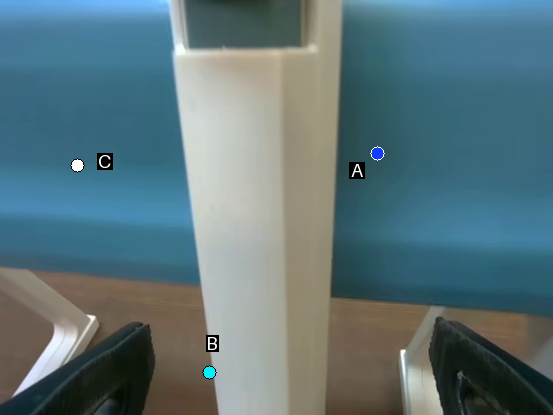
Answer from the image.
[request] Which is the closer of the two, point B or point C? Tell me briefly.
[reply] Out of point B and point C, closest to the camera is point C.
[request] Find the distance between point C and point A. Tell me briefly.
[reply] The real-world distance between point C and point A is approximately 3.1 inches.
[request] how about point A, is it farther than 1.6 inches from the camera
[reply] Yep.
